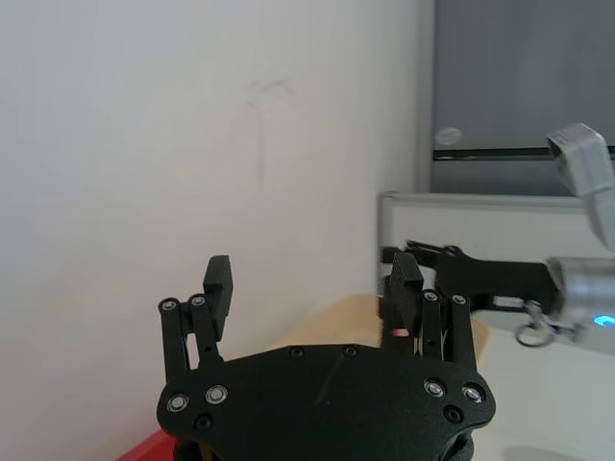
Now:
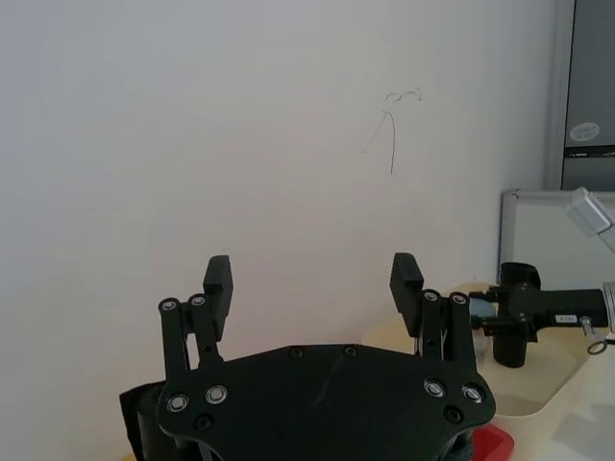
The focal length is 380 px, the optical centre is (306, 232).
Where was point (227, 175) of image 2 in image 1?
out of view
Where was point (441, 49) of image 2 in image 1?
[314, 31]
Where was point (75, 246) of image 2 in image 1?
out of view
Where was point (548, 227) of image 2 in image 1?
[422, 229]
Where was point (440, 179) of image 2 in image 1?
[316, 178]
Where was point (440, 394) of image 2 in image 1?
on the gripper
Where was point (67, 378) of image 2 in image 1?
out of view
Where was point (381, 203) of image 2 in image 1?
[245, 207]
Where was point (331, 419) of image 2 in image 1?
on the gripper
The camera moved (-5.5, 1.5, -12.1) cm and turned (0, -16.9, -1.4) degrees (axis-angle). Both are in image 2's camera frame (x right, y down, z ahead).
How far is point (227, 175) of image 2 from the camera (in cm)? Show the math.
In image 1: out of view, so can't triangulate
Estimated depth ≈ 47.1 cm
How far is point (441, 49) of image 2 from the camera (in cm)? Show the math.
In image 1: (314, 31)
Lens distortion: small
With the camera's turn undone = (314, 31) rotated by (0, 16.9, 1.4) degrees = (436, 22)
Parallax in y = 22 - 49 = -27 px
Pixels from centre = 22 - 232 = -210 px
Depth = (focal length · move down - pixels from centre · move ahead) / parallax = (380 · 1.5 - (-210) · (-12.1)) / (-27) = (570 - 2541) / (-27) = -1971 / (-27) = 73.0 cm
